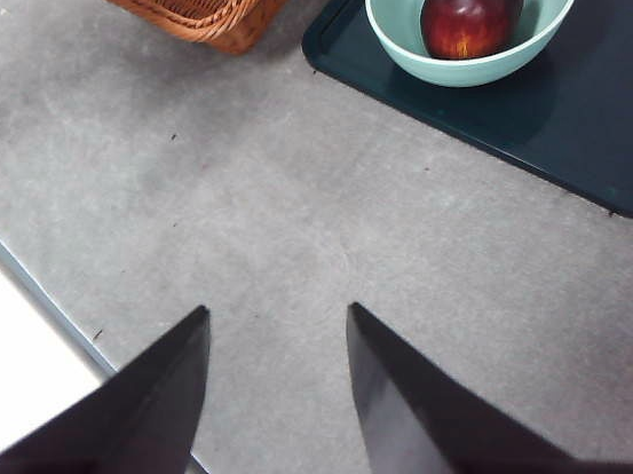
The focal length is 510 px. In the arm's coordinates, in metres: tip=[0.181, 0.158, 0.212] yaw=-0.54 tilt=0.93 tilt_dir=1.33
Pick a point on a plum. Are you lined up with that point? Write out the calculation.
Plum: at (472, 8)
Spot straight below the gripper: (400, 412)
Offset right in the picture ≈ 0.073 m
Offset up in the picture ≈ 0.207 m
Picture right, in the arm's axes = (cos(yaw), sin(yaw)) = (cos(-0.54), sin(-0.54)) = (0.858, -0.514)
Picture up, in the arm's axes = (-sin(yaw), cos(yaw)) = (0.514, 0.858)
Move = offset right × picture right + offset up × picture up = 0.073 × (0.858, -0.514) + 0.207 × (0.514, 0.858) = (0.169, 0.140) m
Goal = tip + move = (0.181, 0.158) + (0.169, 0.140) = (0.350, 0.298) m
Length of the move = √(0.169² + 0.140²) = 0.219 m
Lined up (within 0.02 m)? 0.219 ≥ 0.02, so no
